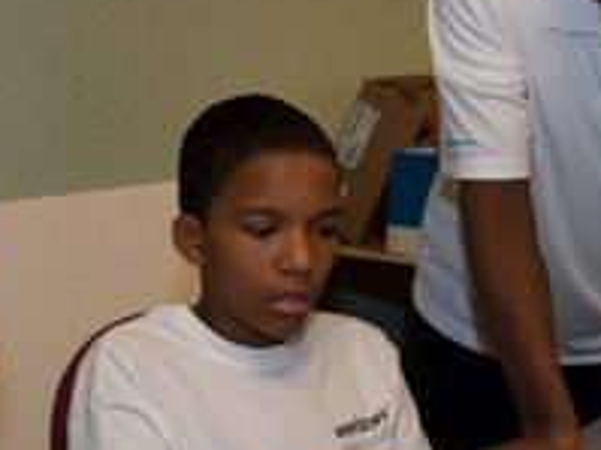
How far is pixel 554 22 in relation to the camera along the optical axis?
175 cm

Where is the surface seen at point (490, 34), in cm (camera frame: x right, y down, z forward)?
(24, -24, 174)

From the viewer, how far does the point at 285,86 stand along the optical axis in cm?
299

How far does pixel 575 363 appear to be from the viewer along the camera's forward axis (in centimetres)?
200

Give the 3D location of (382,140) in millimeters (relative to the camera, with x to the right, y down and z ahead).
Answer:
(185, -190, 3080)

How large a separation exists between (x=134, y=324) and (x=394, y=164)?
4.99ft

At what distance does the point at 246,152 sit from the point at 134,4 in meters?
1.09

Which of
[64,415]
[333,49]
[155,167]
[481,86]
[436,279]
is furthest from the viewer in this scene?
[333,49]

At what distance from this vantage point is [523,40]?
69.3 inches

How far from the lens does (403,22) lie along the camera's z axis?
11.2 ft

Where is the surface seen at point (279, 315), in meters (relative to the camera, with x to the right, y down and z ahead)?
(-0.02, 0.10, 1.50)

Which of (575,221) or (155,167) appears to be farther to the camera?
(155,167)

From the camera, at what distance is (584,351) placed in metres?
1.99

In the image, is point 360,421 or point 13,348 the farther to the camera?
point 13,348

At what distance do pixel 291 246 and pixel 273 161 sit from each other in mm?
102

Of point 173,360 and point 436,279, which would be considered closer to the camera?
point 173,360

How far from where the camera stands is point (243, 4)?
2838 millimetres

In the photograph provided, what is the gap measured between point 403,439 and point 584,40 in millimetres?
565

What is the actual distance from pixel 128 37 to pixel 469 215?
1.06m

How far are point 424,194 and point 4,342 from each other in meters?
1.07

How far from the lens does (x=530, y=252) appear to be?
1.67 metres

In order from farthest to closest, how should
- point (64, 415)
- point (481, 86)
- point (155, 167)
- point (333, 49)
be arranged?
point (333, 49)
point (155, 167)
point (481, 86)
point (64, 415)

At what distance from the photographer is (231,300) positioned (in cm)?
151
